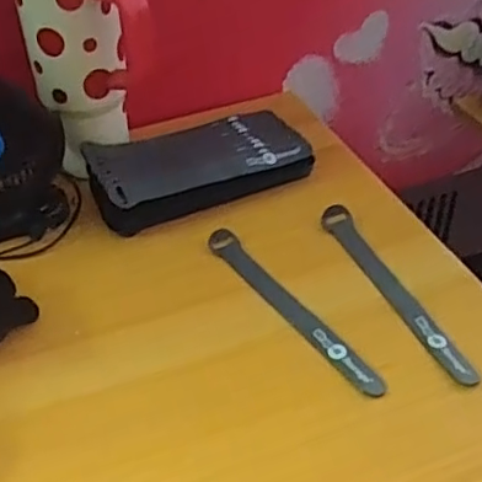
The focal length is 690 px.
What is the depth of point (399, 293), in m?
0.532
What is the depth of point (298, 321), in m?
0.527
